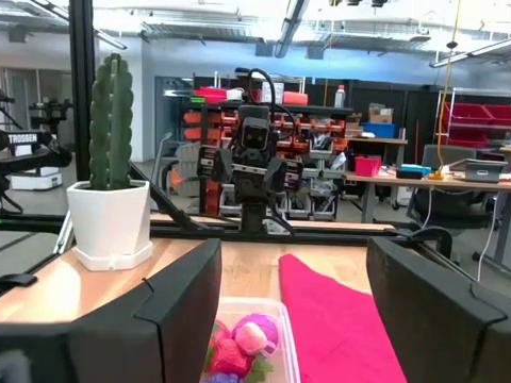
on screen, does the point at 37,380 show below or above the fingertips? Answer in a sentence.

In the photo, the point at 37,380 is below the fingertips.

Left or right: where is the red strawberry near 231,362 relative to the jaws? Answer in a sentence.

In the photo, the red strawberry near 231,362 is found to the left of the gripper.

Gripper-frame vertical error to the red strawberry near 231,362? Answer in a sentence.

The gripper's vertical error to the red strawberry near 231,362, expressed in its own frame, is 20.0cm down.

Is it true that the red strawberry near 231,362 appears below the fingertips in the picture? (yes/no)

Yes.

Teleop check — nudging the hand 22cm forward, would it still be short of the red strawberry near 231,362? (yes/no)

No

